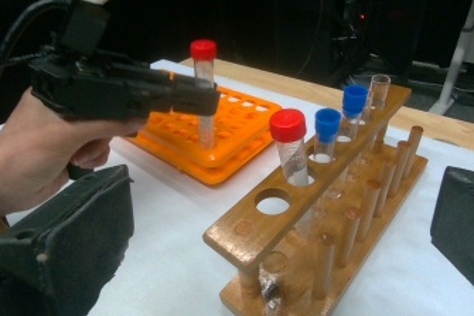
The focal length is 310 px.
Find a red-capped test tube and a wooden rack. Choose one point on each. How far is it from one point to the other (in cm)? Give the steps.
Red-capped test tube: at (286, 121), depth ≈ 17.5 cm
Wooden rack: at (299, 268), depth ≈ 23.1 cm
Difference in the image plane ≈ 10.5 cm
Depth difference = 23.1 - 17.5 = 5.6 cm
Distance = sqrt(difference in the image plane^2 + depth difference^2) = sqrt(10.5^2 + 5.6^2) = 11.9 cm
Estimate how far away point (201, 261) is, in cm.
26.0
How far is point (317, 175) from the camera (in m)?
0.21
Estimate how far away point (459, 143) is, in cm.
38.7
